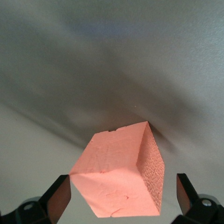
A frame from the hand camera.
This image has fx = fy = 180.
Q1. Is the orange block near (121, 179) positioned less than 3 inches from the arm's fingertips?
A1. Yes.

